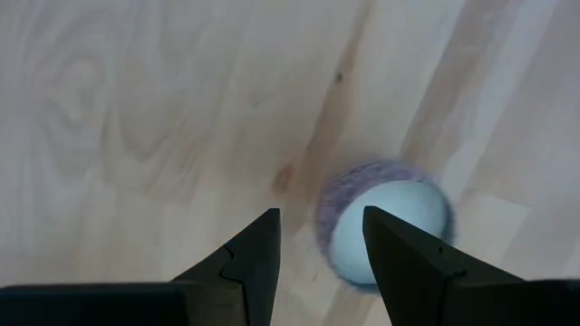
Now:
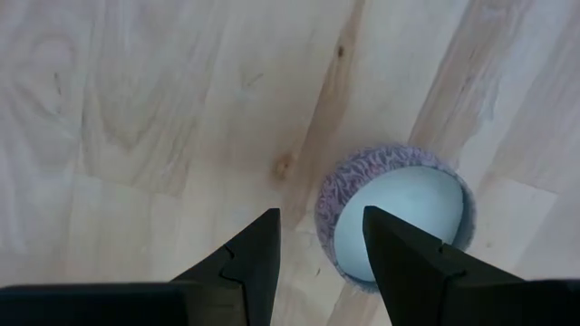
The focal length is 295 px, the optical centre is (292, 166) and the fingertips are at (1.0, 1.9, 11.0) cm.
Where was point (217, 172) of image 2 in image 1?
[223, 181]
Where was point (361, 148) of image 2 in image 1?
[356, 163]
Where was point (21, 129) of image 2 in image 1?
[46, 140]
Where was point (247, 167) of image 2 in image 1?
[251, 177]
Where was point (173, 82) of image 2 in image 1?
[188, 100]
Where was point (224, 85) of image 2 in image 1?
[234, 103]
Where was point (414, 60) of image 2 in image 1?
[404, 85]
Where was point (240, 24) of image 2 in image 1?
[252, 50]
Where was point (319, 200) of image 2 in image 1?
[318, 209]
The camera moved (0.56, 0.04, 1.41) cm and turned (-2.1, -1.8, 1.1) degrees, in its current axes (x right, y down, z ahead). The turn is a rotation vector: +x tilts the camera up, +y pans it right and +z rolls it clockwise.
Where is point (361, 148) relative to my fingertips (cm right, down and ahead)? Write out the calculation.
Same point in image 1: (356, 163)
Lens distortion: small
Corrected for the turn = (356, 163) rotated by (2.1, 1.8, -1.1) degrees = (366, 151)
Disparity in x = 366 − 361 = 5 px, too small to triangulate
Estimated depth ≈ 14.1 cm
Right of the camera = (x − centre x) × depth ÷ focal length = (361 − 292) × 14.1 ÷ 295 = 3.3 cm
Down from the camera = (y − centre y) × depth ÷ focal length = (148 − 166) × 14.1 ÷ 295 = -0.9 cm
Offset = (right, down, depth) − fingertips = (3.3, -0.9, 14.1) − (1.0, 1.9, 11.0) = (2.3, -2.8, 3.1) cm
Between the fingers? no
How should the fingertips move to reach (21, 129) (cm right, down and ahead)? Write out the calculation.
Same point in image 1: (46, 140)
Lens distortion: small
Corrected for the turn = (46, 140) rotated by (2.1, 1.8, -1.1) degrees = (60, 134)
Disparity in x = 60 − 21 = 39 px
Pixels from centre = 60 − 292 = -232 px
Depth = (focal length × move right − pixels from centre × move ahead) ÷ disparity = (295 × 0.56 − (-232) × 1.41) ÷ 39 = (165.2 − (-327.12)) ÷ 39 = 492.32 ÷ 39 = 12.6 cm
Right of the camera ≈ -11.8 cm
Down from the camera ≈ -1.6 cm
Offset = (right, down, depth) − fingertips = (-11.8, -1.6, 12.6) − (1.0, 1.9, 11.0) = (-12.8, -3.5, 1.6) cm
Between the fingers? no
